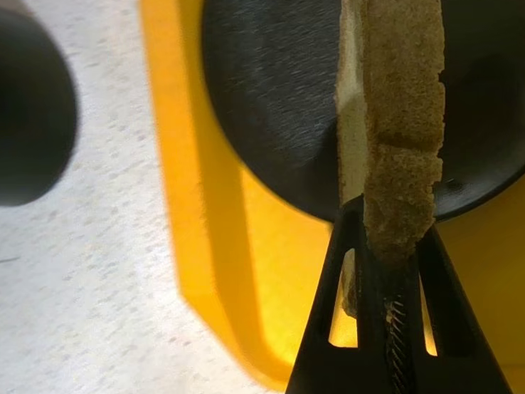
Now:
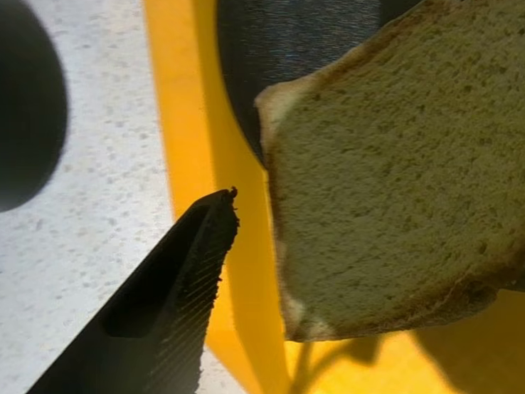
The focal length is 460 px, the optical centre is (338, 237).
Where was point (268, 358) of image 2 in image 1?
[245, 318]
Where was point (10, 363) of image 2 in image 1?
[23, 339]
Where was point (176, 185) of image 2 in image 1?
[168, 177]
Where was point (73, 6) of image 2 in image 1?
[84, 32]
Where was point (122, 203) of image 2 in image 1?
[122, 194]
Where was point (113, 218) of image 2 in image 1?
[115, 207]
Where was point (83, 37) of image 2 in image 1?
[93, 57]
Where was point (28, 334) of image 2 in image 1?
[40, 312]
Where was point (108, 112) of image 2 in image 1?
[112, 119]
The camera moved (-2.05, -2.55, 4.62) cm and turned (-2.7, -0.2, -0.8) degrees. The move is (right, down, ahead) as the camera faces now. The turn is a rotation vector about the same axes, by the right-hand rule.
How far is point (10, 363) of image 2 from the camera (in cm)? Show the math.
Match in image 1: (23, 339)
Lens distortion: small
With the camera's turn undone = (23, 339) rotated by (2.7, 0.2, 0.8) degrees = (27, 312)
Shift in y = 312 - 363 = -51 px
Pixels from centre = 312 - 237 = 75 px
Depth = (focal length * move down - pixels from centre * move ahead) / shift = (460 * (-2.55) - 75 * 4.62) / (-51) = (-1173 - 346.5) / (-51) = -1519.5 / (-51) = 29.8 cm
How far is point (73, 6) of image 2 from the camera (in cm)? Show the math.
Match in image 1: (84, 32)
Lens distortion: small
With the camera's turn undone = (84, 32) rotated by (2.7, 0.2, 0.8) degrees = (83, 2)
Shift in x = 83 - 73 = 10 px
Pixels from centre = 83 - 338 = -255 px
Depth = (focal length * move right - pixels from centre * move ahead) / shift = (460 * (-2.05) - (-255) * 4.62) / 10 = (-943 - (-1178.1)) / 10 = 235.1 / 10 = 23.5 cm
